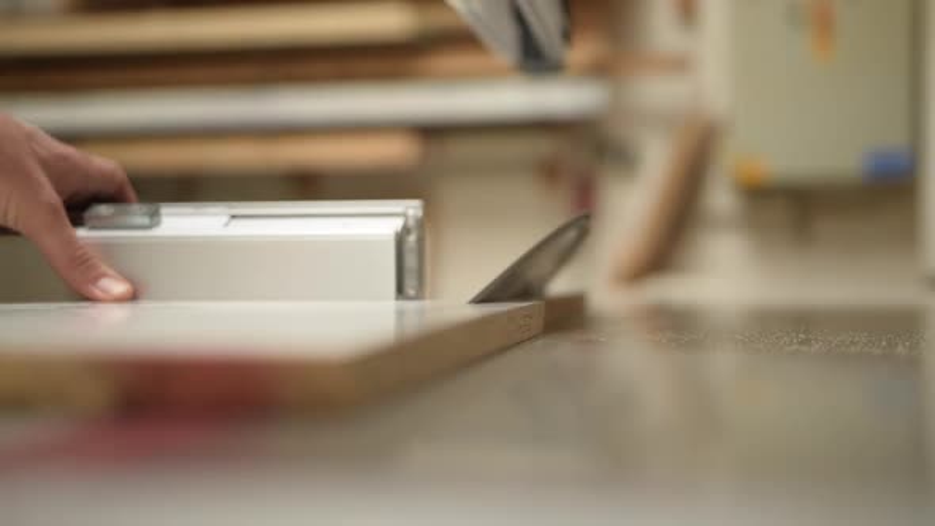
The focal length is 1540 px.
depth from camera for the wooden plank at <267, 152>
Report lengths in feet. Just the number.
7.0
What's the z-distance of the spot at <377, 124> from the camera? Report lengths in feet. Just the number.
6.9
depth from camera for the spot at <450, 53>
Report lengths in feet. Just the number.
7.0
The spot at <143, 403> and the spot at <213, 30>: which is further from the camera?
spot at <213, 30>
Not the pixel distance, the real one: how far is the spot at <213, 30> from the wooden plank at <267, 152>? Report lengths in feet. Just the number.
0.6
